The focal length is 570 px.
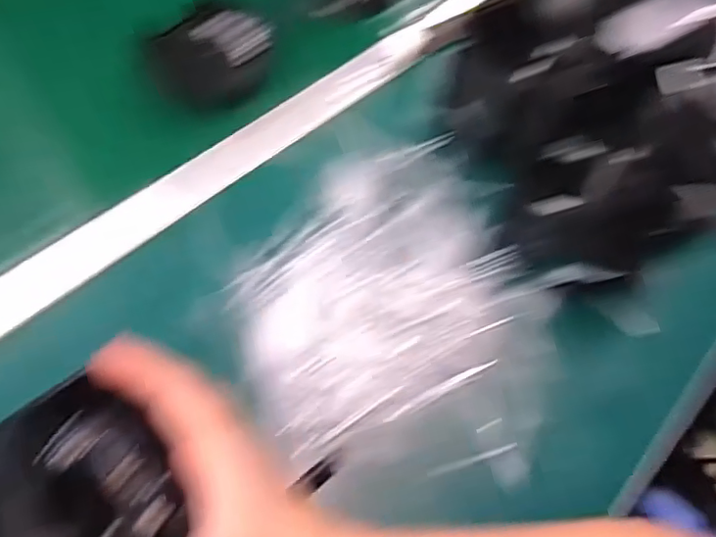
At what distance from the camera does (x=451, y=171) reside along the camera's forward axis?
1.481 feet

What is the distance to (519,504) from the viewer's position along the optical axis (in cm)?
33.2

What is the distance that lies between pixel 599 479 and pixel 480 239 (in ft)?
0.585

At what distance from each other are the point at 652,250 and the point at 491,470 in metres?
0.201

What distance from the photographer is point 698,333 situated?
392 millimetres

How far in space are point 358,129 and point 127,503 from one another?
0.327 metres

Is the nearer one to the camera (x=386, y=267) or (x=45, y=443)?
(x=45, y=443)

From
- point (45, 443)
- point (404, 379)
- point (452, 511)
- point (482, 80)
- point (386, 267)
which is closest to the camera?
point (45, 443)

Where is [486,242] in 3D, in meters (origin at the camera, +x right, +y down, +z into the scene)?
(0.096, -0.019, 0.423)

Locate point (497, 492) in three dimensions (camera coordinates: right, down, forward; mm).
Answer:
(82, 132, 335)

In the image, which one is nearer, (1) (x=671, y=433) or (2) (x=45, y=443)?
(2) (x=45, y=443)

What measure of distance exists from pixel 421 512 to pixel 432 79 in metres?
0.331

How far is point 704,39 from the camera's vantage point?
566 millimetres

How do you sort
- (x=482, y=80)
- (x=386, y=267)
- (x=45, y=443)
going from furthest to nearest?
(x=482, y=80)
(x=386, y=267)
(x=45, y=443)

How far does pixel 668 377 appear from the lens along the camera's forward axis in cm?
38.0

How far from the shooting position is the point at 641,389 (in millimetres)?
376

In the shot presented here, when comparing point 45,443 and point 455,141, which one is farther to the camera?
point 455,141

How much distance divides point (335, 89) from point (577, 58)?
200 millimetres

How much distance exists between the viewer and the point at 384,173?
45.7cm

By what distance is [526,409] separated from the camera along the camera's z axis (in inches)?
14.32

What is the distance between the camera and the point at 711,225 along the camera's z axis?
1.402ft

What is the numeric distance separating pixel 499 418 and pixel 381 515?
9.5 centimetres

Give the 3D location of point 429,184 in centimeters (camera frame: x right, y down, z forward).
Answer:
(5.7, -6.6, 45.0)
